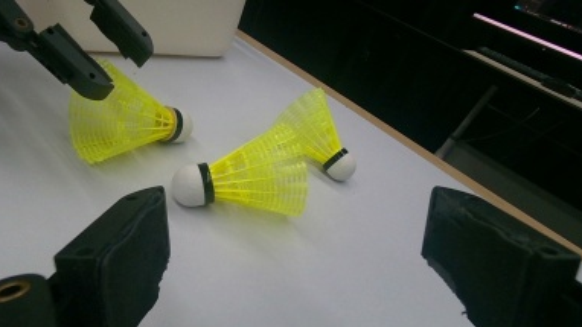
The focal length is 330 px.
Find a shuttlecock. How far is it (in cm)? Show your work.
Position in the image: (127, 120)
Endpoints: (98, 162), (146, 91)
Size in pixels = sqrt((146 - 98)^2 + (162 - 91)^2) = 86 px
Physical size ≈ 5.7 cm
Distance from the camera = focal length * physical size / size in pixels = 330 * 5.7 / 86 = 21.9 cm
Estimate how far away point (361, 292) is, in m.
0.210
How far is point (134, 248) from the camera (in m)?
0.073
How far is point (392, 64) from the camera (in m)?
1.495
